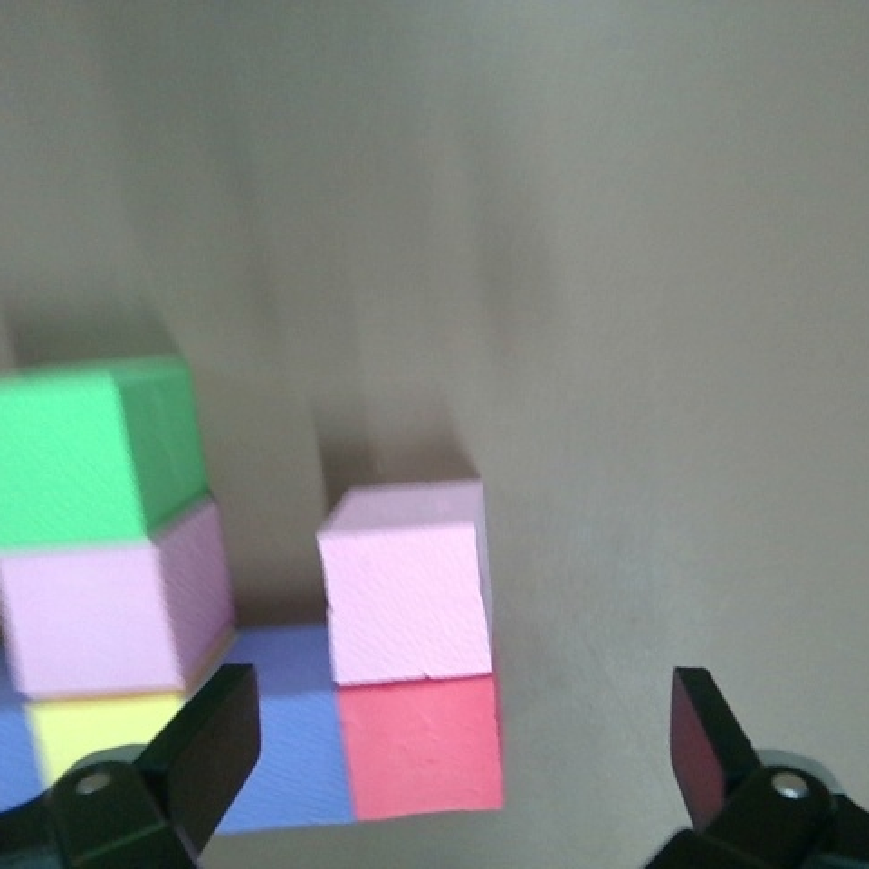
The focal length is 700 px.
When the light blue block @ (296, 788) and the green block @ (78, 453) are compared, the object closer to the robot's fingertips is the light blue block.
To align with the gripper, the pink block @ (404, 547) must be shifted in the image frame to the right.
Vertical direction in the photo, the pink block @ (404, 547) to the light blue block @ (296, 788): down.
